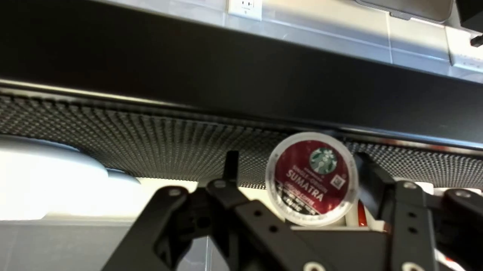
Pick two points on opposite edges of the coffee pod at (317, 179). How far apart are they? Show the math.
True size ≈ 4.9 cm
Edges: (265, 179), (358, 179)
Size in pixels = 358 - 265 = 93 px
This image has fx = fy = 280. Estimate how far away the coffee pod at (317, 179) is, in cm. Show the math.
Depth = focal length × true size / size in pixels = 280 × 4.9 / 93 = 14.8 cm
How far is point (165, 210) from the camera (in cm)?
10.1
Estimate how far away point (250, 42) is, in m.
0.14
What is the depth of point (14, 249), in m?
0.37
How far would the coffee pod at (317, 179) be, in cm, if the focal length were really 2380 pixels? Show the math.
Depth = focal length × true size / size in pixels = 2380 × 4.9 / 93 = 125.4 cm
